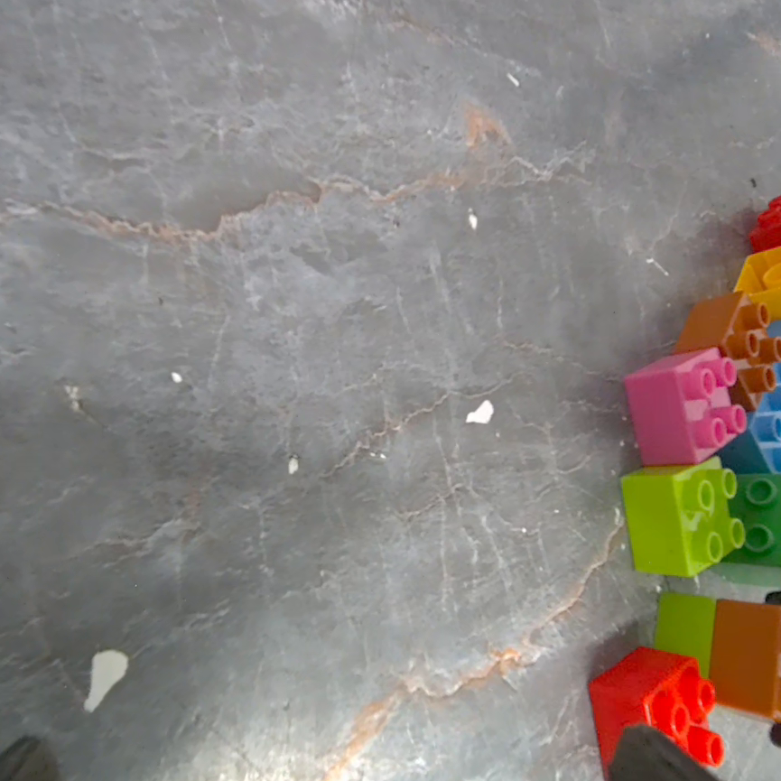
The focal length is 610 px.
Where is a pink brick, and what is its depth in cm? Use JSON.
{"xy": [686, 419], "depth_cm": 20.4}
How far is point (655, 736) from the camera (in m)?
0.09
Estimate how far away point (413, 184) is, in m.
0.17
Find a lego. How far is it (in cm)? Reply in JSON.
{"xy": [686, 532], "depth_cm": 19.7}
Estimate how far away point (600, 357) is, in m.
0.21
